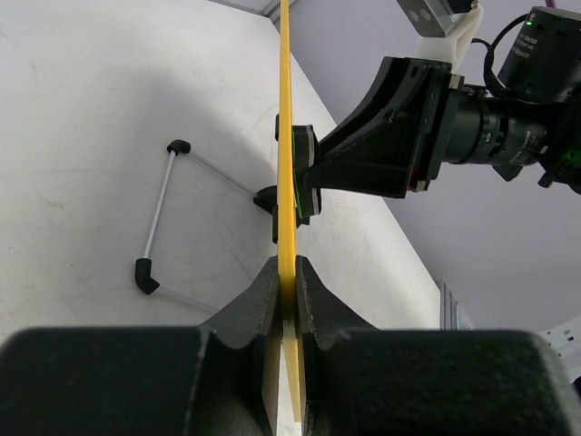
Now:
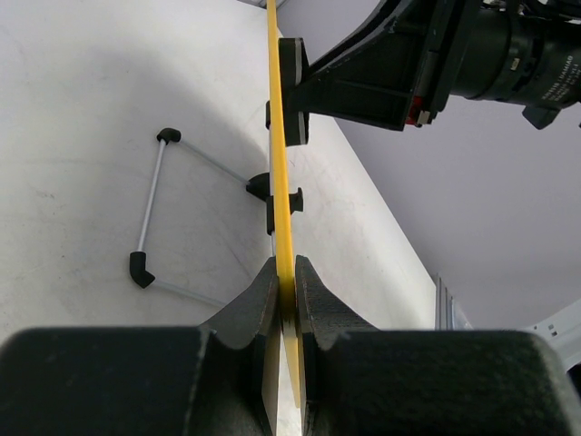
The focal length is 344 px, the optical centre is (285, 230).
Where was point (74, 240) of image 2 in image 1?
[83, 249]
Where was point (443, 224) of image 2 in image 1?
[447, 229]
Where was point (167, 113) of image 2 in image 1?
[173, 123]
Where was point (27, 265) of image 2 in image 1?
[37, 274]
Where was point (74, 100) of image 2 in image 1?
[83, 111]
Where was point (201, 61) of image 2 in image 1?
[206, 70]
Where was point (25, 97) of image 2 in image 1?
[36, 109]
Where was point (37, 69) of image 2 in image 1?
[47, 81]
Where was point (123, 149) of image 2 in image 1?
[129, 158]
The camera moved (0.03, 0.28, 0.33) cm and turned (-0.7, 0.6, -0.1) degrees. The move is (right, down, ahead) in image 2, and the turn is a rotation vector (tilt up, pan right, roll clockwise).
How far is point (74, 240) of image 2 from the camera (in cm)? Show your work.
Match in image 1: (83, 249)
Lens distortion: small
Without the rotation = (83, 249) rotated by (0.7, -0.6, 0.1) degrees = (78, 245)
Parallax in y = 245 - 240 = 5 px, too small to triangulate
Estimated depth ≈ 21.6 cm
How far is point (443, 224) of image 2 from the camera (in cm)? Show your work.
Match in image 1: (447, 229)
Lens distortion: small
Without the rotation = (447, 229) rotated by (0.7, -0.6, 0.1) degrees = (443, 225)
Parallax in y = 225 - 224 = 1 px, too small to triangulate
Estimated depth ≈ 81.6 cm
